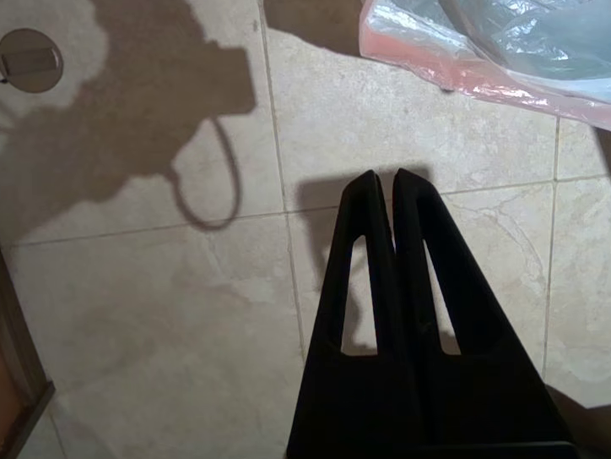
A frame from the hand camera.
The segment joining the round floor drain @ (28,60) and the surface at (540,337) has a length of 0.650m.
From the surface at (147,119) to the surface at (121,18) it is 0.097m.
The round floor drain @ (28,60) has a depth from the camera of 0.532m.
The surface at (256,30) sits 0.531m from the camera.
The distance from the camera to the surface at (127,424) comes out to 0.692m.
The estimated depth of the surface at (121,18) from the camera is 0.522m.
The depth at the surface at (262,303) is 0.640m.
